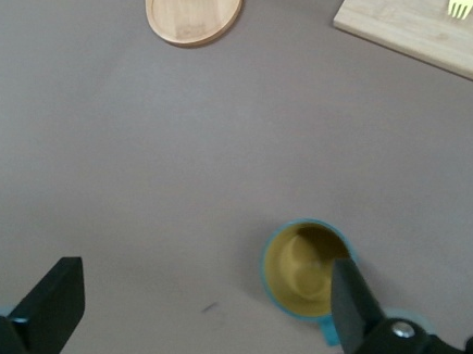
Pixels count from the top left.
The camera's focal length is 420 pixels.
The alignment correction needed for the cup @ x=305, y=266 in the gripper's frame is 8.2 centimeters to the right and 10.7 centimeters down.
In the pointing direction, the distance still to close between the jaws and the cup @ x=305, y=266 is 25.7 centimeters.
